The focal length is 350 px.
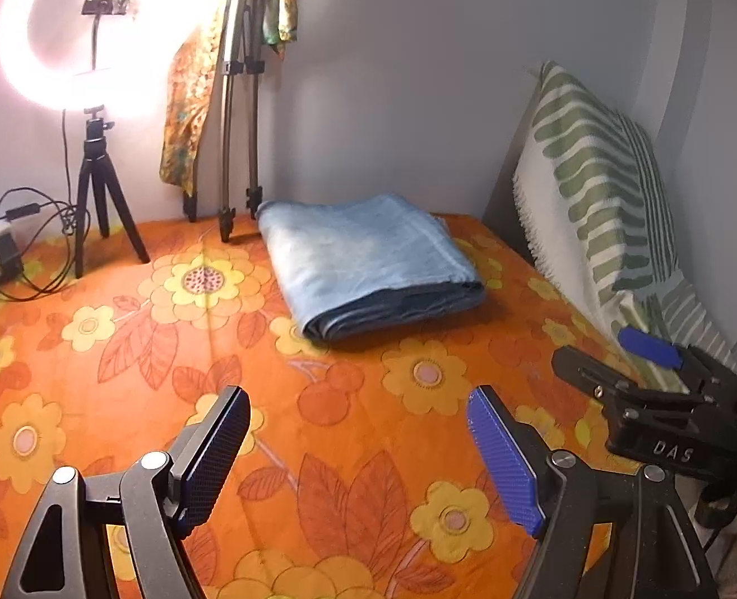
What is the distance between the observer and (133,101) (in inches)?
13.46

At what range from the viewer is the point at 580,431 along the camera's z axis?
0.328 m

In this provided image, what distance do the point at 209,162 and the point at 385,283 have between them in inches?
13.41

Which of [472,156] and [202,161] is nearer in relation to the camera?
[202,161]

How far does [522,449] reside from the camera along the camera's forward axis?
3.08 inches

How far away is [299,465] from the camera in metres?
0.251

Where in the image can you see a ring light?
[102,21]

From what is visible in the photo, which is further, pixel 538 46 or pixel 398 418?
pixel 538 46

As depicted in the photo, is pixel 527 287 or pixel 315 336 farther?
pixel 527 287

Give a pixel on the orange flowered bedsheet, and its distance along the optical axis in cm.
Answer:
[86,374], 25.2 cm

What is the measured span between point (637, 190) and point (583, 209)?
0.278 meters

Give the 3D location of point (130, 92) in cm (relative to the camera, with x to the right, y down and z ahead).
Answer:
(-33.0, -29.0, 33.1)

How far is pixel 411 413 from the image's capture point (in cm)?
31.4

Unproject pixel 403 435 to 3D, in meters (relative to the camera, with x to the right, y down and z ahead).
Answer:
(0.032, 0.122, 0.293)

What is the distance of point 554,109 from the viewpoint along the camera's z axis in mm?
562

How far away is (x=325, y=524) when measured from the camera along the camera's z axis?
216 millimetres

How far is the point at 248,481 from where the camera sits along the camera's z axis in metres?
0.228

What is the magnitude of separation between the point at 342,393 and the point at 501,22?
0.702 meters

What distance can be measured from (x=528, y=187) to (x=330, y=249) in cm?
46.1
